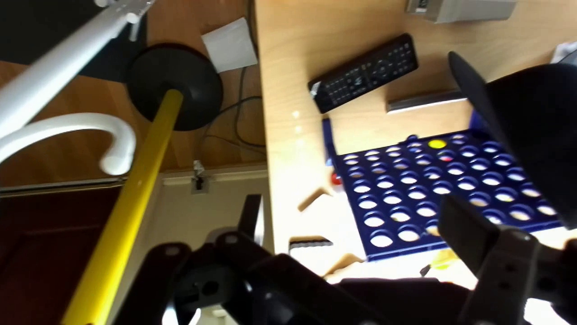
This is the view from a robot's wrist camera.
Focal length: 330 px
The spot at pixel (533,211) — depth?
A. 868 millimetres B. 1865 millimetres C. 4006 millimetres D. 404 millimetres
D
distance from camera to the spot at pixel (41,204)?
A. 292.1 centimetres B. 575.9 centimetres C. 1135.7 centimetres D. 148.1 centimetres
D
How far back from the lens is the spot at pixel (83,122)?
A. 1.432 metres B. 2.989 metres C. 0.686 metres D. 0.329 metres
D
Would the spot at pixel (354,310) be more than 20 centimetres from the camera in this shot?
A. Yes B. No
B
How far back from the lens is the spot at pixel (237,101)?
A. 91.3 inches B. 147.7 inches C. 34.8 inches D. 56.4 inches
D
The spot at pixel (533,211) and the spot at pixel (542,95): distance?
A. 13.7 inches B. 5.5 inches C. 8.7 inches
B
